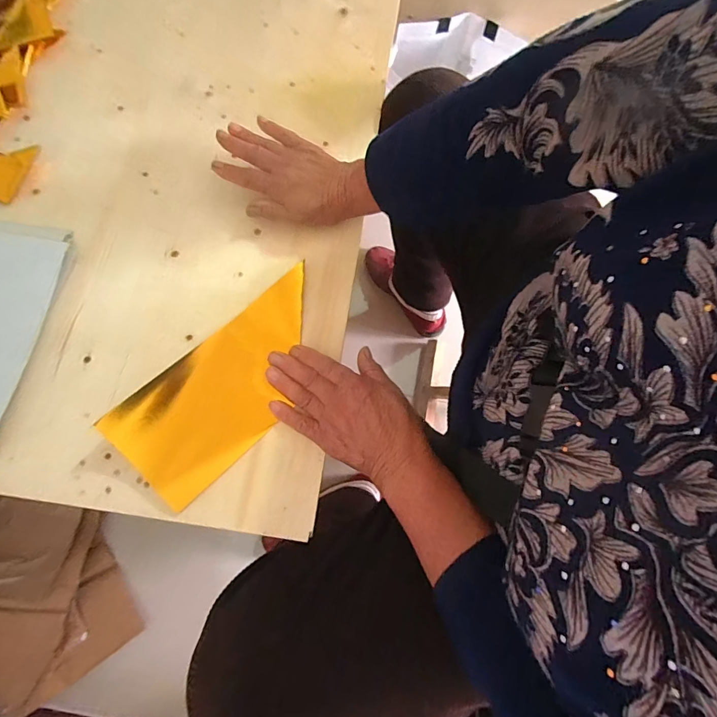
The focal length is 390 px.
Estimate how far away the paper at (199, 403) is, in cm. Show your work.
Endpoints: (96, 430), (303, 264)
Physical span ≈ 26.1 cm
Apparent span = √((303 − 96)² + (430 − 264)²) = 265 px
Depth = focal length × physical span ÷ apparent span = 390 × 26.1 ÷ 265 = 38.4 cm
